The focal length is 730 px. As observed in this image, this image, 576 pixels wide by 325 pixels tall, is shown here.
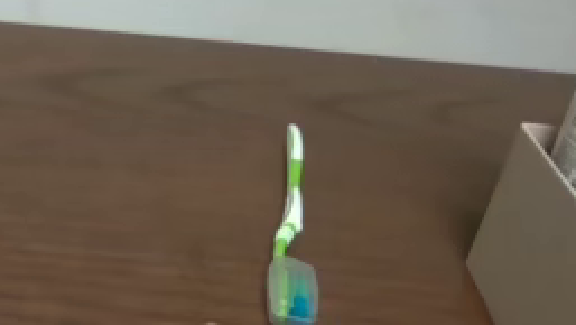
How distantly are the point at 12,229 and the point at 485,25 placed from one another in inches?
17.70

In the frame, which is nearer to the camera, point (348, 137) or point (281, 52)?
point (348, 137)

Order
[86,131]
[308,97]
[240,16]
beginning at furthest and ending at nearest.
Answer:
[240,16] → [308,97] → [86,131]

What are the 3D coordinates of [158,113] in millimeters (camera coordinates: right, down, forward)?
(-91, -34, 501)

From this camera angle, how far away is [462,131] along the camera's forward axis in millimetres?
555

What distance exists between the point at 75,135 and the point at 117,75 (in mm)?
96

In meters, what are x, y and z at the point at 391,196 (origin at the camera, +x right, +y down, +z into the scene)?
(0.063, 0.021, 0.461)

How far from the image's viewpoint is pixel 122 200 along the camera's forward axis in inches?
16.07

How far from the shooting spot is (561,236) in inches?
12.34

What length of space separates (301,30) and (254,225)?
0.867 ft

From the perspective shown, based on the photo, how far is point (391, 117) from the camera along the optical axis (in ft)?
1.815

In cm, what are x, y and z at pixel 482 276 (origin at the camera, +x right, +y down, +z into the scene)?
(10.0, 5.9, 38.6)

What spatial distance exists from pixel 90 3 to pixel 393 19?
10.10 inches

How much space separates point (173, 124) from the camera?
0.492 metres

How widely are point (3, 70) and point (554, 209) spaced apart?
0.384 meters

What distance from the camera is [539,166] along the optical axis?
1.105 ft

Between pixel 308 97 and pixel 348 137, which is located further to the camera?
pixel 308 97

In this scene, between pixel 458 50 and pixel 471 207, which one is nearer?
pixel 471 207

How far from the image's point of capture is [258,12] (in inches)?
24.12

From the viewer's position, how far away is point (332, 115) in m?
0.541

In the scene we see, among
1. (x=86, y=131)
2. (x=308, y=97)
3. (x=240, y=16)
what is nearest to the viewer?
(x=86, y=131)

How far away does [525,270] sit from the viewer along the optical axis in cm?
33.9

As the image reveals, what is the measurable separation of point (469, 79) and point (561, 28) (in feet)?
0.330
